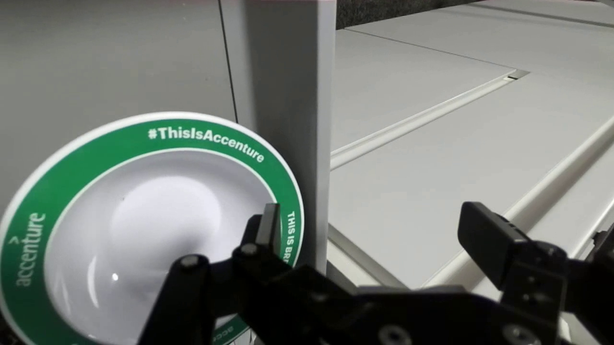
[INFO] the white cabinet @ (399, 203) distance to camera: 34.4cm
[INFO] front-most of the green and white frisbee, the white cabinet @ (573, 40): the green and white frisbee
